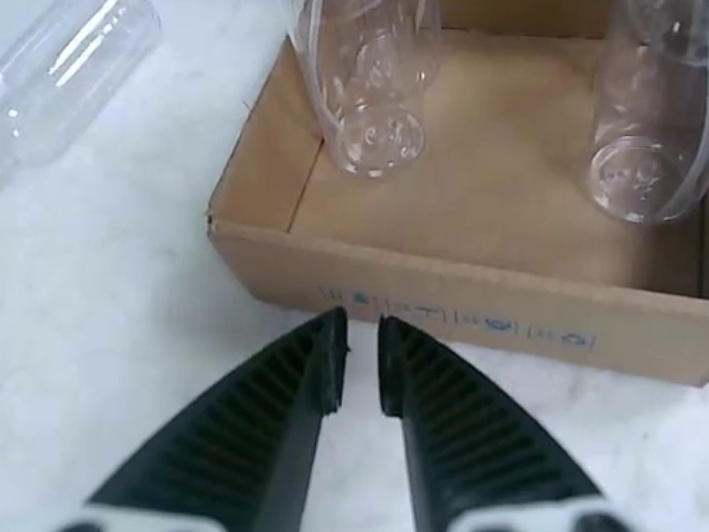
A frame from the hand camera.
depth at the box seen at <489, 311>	18 centimetres
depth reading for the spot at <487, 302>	18 centimetres
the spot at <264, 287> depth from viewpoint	22 centimetres
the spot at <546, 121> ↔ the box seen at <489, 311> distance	10 centimetres
